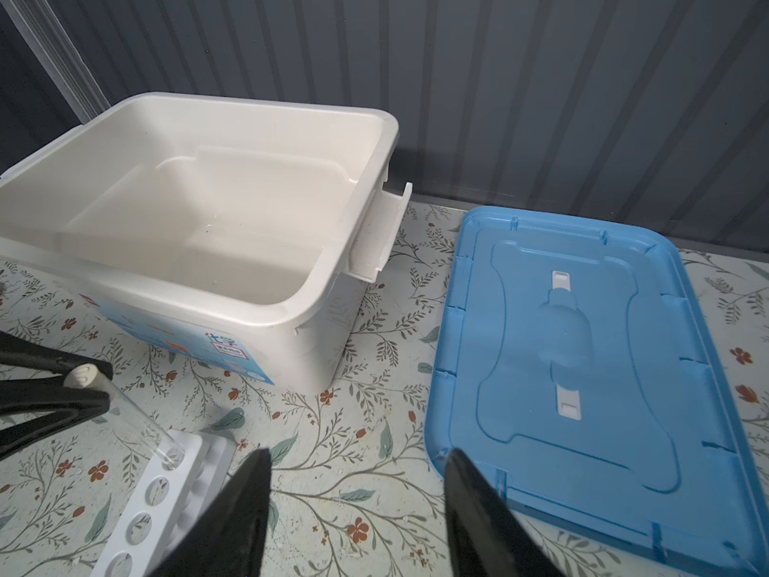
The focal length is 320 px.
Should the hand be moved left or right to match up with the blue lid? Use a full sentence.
Compared with the jaws, the blue lid is off to the right.
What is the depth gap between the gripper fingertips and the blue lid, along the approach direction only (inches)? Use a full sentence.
Along the gripper's pointing direction, the blue lid lies ahead of the fingertips by 6.1 inches.
